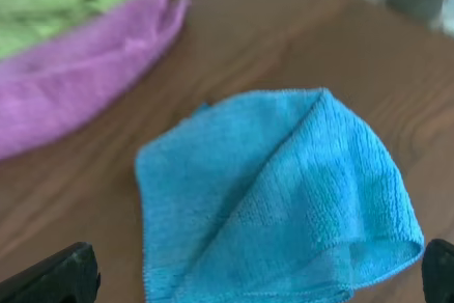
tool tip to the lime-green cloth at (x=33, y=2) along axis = 33.2 cm
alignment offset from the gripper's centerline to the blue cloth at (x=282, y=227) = right 2.0 cm, down 9.1 cm
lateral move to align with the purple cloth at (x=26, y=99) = left 20.7 cm
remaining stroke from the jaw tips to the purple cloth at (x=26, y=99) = 21.6 cm
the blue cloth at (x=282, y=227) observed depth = 25.4 cm
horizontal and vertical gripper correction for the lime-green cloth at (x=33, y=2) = left 25.0 cm, up 6.1 cm
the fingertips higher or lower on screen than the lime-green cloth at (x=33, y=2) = lower
